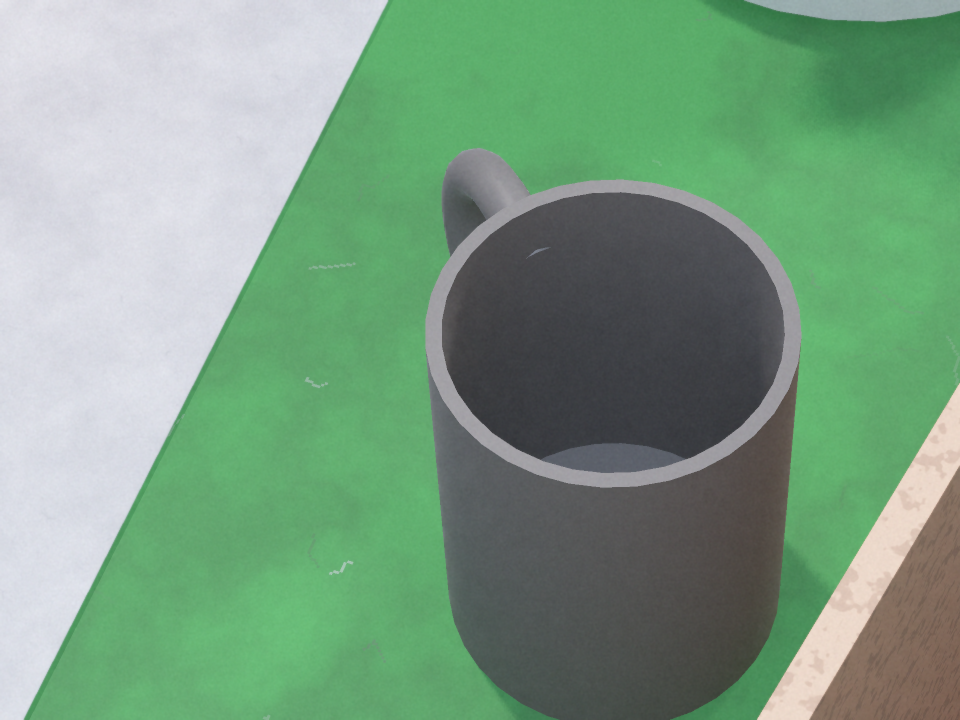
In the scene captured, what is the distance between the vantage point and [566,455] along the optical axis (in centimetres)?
63.4

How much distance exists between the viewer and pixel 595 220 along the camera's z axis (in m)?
0.571

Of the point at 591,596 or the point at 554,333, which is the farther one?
the point at 554,333

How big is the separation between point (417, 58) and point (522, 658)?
173mm

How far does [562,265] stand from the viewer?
581 millimetres

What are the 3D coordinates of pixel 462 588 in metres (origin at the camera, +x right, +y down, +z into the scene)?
(-0.003, 0.045, 0.592)

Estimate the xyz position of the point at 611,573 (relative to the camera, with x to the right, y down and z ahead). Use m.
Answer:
(0.024, 0.039, 0.552)

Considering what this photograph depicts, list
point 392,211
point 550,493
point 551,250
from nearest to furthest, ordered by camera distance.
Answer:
point 550,493 → point 551,250 → point 392,211

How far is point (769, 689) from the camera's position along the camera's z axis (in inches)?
23.82

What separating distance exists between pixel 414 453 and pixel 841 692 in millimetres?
227

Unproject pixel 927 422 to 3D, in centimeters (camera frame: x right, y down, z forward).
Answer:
(9.5, 1.3, 64.0)

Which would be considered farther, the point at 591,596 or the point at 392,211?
the point at 392,211

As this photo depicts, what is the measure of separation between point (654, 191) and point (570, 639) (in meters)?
0.087

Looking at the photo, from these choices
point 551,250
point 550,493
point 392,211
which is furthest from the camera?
point 392,211

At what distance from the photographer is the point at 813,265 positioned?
66.4 cm

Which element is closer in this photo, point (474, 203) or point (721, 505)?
point (721, 505)

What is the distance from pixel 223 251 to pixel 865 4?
1089 mm

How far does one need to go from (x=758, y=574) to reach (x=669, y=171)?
0.434ft

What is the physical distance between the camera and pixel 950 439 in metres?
0.436

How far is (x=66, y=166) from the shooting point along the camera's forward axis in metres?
1.796

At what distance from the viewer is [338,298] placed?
2.179ft

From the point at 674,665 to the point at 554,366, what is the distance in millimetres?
67

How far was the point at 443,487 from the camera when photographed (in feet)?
1.875
